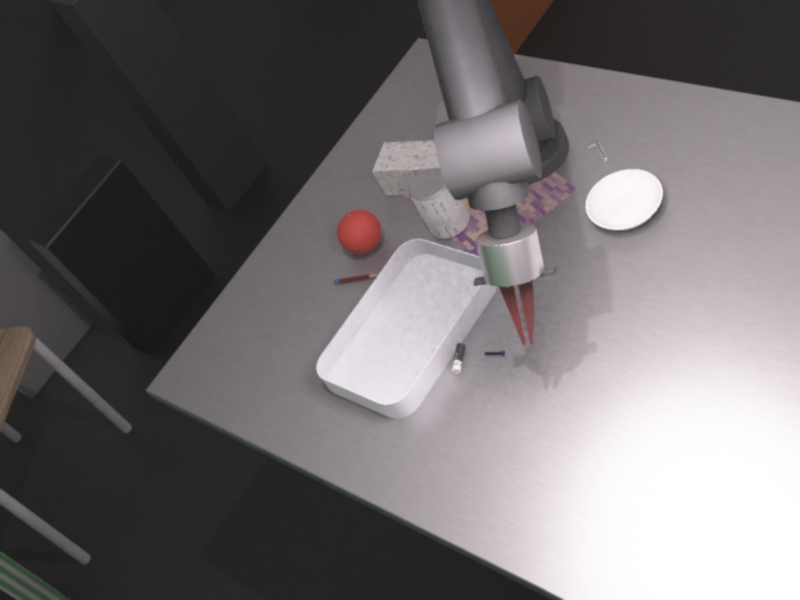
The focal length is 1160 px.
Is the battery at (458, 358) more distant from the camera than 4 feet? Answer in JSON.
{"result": true}
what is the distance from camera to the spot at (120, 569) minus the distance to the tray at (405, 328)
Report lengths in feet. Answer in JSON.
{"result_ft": 3.1}
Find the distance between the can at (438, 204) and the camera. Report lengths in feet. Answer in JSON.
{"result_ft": 6.4}
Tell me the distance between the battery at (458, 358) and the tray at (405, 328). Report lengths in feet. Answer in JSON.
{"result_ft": 0.4}
